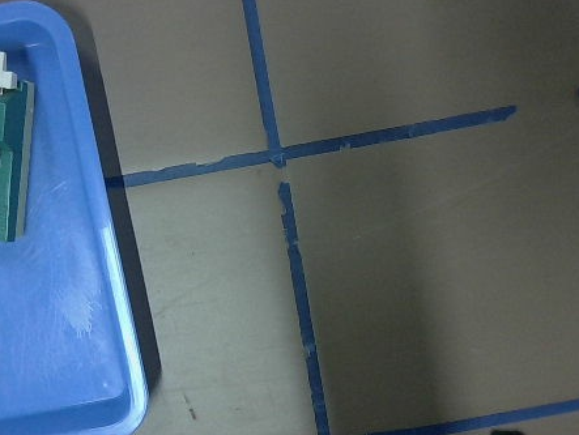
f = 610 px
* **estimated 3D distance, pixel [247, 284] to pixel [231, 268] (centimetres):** 2
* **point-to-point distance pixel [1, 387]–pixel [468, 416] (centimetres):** 38
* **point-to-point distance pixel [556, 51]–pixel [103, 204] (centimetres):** 36
